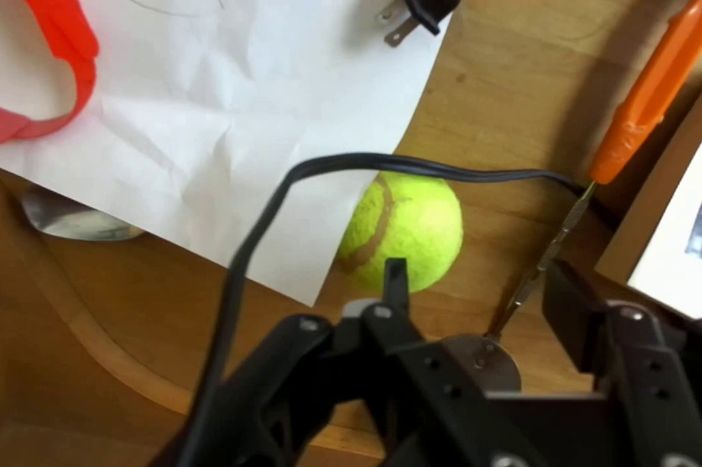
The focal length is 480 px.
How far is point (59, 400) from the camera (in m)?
0.321
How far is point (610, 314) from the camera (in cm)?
12.4
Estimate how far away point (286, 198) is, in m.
0.200
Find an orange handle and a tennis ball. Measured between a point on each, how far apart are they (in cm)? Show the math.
Orange handle: at (657, 90), depth: about 20.6 cm
Tennis ball: at (417, 228), depth: about 19.7 cm
Gap across the image: about 11.9 cm
Depth gap = 20.6 - 19.7 = 0.9 cm
Straight-line distance = sqrt(gap across the image^2 + depth gap^2) = sqrt(11.9^2 + 0.9^2) = 11.9 cm
